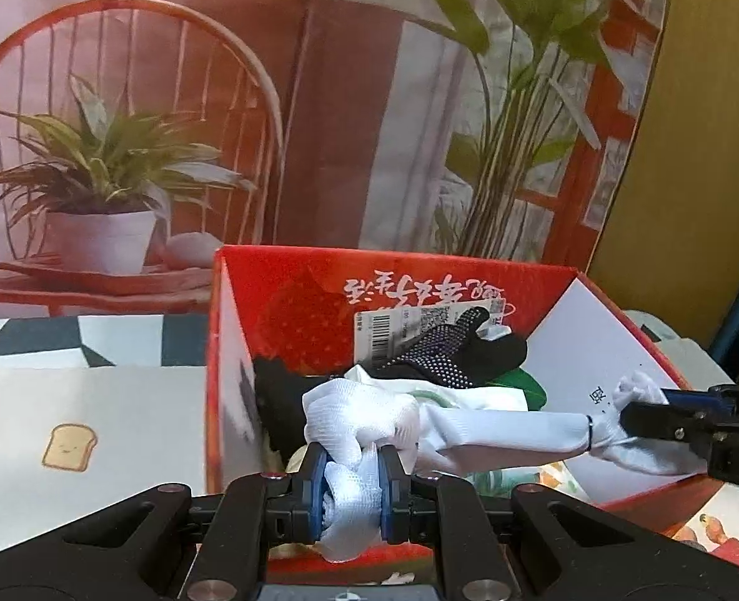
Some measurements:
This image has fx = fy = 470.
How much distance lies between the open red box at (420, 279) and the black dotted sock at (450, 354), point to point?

Somewhere around 7cm.

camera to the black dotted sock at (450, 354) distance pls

The camera is 33cm from the black dotted sock at (450, 354).

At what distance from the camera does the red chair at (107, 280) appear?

It's roughly 53cm from the lens.

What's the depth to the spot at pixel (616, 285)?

77cm from the camera.

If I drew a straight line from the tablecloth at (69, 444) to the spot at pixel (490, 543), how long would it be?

My estimate is 34cm.

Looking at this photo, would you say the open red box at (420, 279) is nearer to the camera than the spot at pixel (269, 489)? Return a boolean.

false

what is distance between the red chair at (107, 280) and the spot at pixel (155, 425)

Just about 30cm.

